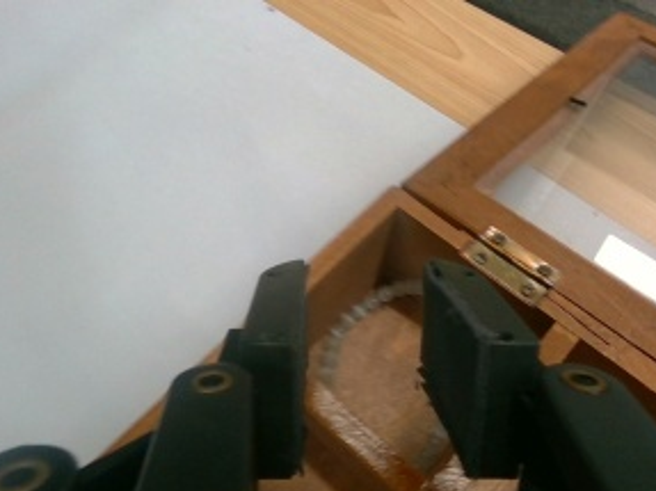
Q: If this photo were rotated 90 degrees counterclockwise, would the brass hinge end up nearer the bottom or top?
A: top
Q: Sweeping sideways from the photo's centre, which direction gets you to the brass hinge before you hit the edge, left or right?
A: right
